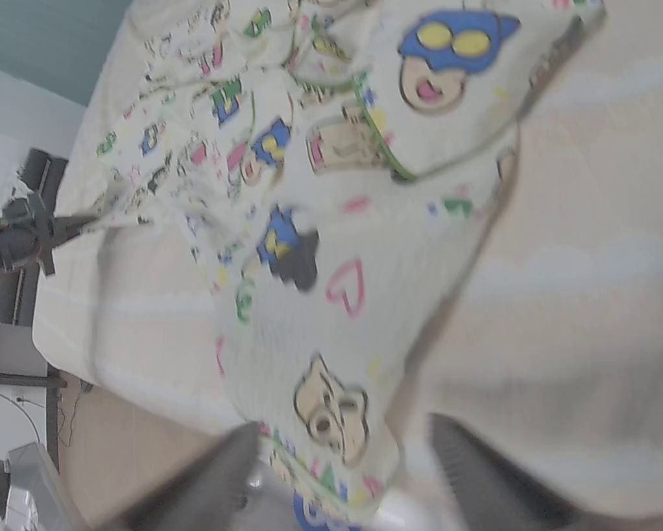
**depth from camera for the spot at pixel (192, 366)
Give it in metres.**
0.247 metres

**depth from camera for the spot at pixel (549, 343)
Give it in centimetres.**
11.4 centimetres

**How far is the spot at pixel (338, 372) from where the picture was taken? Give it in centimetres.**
14.2 centimetres

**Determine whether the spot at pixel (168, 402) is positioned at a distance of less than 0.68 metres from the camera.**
yes

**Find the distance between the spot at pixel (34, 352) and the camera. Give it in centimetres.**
182.5 centimetres

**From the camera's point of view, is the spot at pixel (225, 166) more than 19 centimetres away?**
yes

